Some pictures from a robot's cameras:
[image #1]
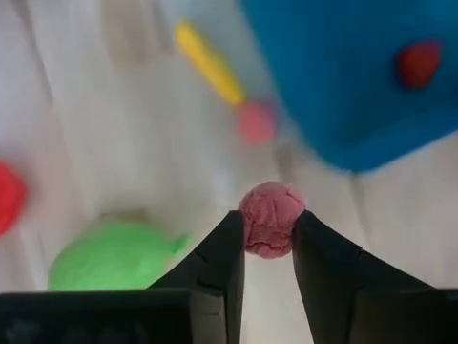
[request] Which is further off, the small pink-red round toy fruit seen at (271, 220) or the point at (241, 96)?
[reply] The point at (241, 96)
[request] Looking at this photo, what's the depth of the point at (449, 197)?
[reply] Approx. 19.4 cm
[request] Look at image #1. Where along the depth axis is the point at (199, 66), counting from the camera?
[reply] Approx. 19.6 cm
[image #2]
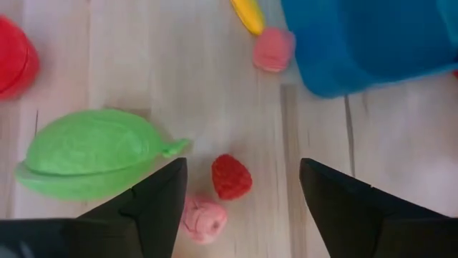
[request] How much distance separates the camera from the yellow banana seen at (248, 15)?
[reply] Approx. 15.4 cm
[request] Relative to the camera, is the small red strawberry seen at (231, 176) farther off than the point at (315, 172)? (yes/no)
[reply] Yes
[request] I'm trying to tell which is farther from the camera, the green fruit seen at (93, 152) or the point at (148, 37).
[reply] The point at (148, 37)
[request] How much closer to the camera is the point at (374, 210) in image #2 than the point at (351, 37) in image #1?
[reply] 13.2 cm
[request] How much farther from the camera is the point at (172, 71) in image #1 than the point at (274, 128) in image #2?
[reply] 5.1 cm
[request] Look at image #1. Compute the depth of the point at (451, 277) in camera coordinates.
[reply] Approx. 19.4 cm
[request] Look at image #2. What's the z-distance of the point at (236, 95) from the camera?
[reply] Approx. 15.9 cm
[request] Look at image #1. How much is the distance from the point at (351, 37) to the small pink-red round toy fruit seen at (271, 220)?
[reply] Approx. 15.3 cm
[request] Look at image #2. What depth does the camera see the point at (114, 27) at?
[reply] Approx. 16.4 cm
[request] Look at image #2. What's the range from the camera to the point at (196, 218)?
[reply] Approx. 13.1 cm
